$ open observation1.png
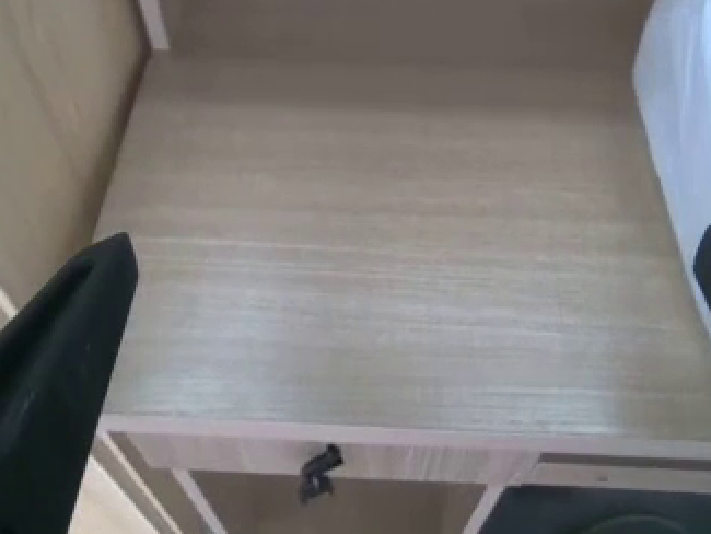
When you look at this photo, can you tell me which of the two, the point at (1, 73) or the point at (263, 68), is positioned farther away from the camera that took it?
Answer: Of the point at (1, 73) and the point at (263, 68), the one sitting further away is the point at (263, 68).
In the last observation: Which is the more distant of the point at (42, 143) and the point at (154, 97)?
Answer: Of the point at (42, 143) and the point at (154, 97), the camera is farther from the point at (154, 97).
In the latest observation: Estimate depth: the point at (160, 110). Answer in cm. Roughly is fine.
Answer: The point at (160, 110) sits 57 cm from the camera.
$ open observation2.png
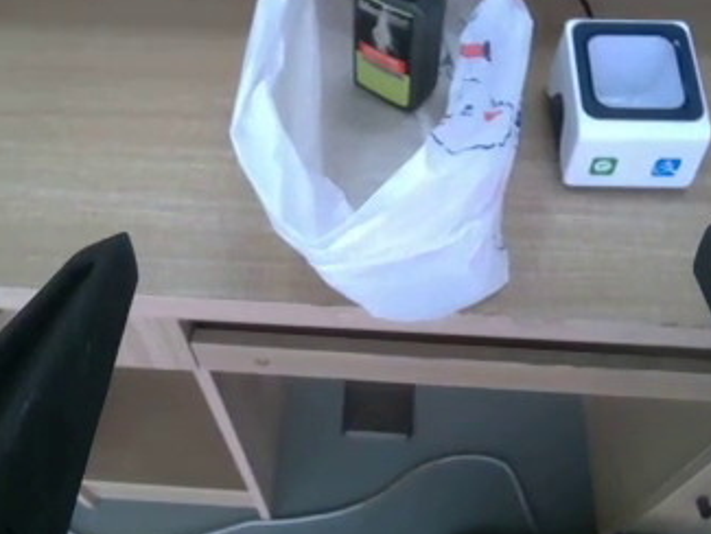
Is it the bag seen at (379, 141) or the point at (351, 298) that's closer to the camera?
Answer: Of the two, the bag seen at (379, 141) and the point at (351, 298), the one nearest the camera is the point at (351, 298).
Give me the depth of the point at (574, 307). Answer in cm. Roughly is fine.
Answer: In camera coordinates, the point at (574, 307) has a depth of 48 cm.
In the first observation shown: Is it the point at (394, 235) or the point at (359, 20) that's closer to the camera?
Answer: The point at (394, 235) and the point at (359, 20) differ in depth, and the closer of them is the point at (394, 235).
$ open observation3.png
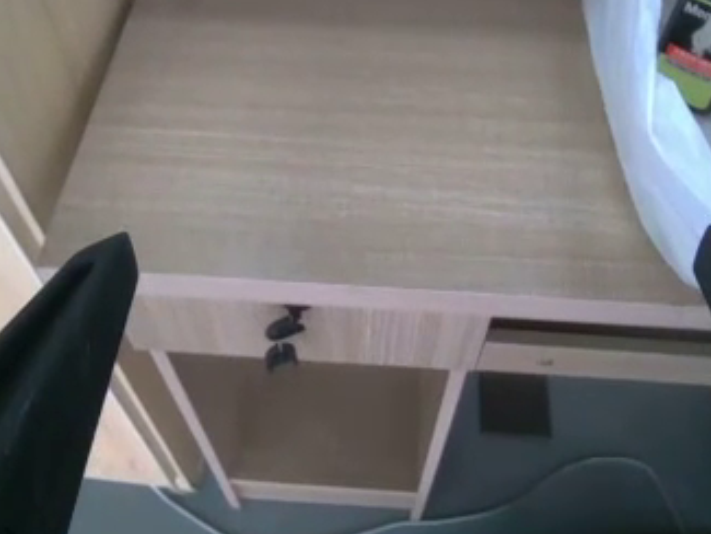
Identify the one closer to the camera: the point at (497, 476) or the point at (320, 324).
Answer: Between the point at (497, 476) and the point at (320, 324), the one more in the foreground is the point at (320, 324).
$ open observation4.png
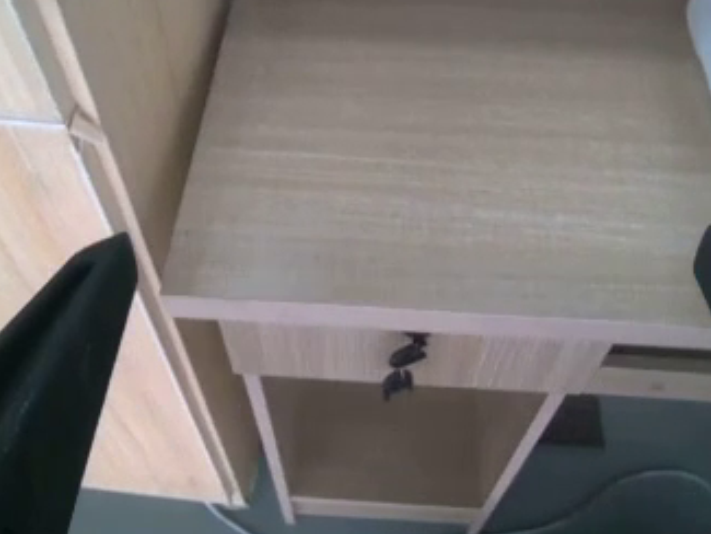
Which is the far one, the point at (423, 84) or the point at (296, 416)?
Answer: Of the two, the point at (423, 84) and the point at (296, 416), the farther is the point at (296, 416).
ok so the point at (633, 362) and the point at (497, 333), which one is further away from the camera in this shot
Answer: Checking the point at (633, 362) against the point at (497, 333), the farther from the camera turns out to be the point at (633, 362).
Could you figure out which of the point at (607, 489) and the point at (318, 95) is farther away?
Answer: Given the point at (607, 489) and the point at (318, 95), the farther one from the lens is the point at (607, 489).
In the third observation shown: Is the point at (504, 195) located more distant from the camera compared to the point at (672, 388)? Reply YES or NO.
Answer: NO
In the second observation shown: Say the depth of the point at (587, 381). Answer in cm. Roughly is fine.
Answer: The range from the camera to the point at (587, 381) is 58 cm.
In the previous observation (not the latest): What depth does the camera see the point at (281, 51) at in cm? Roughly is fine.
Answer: The point at (281, 51) has a depth from the camera of 62 cm.
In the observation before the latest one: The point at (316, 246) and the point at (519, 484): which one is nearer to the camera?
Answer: Comparing how far the point at (316, 246) and the point at (519, 484) are from the camera, the nearer is the point at (316, 246).
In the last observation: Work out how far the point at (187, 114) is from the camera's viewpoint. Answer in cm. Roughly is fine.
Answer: The depth at the point at (187, 114) is 59 cm.
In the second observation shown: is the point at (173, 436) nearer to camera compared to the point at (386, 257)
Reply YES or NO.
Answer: NO
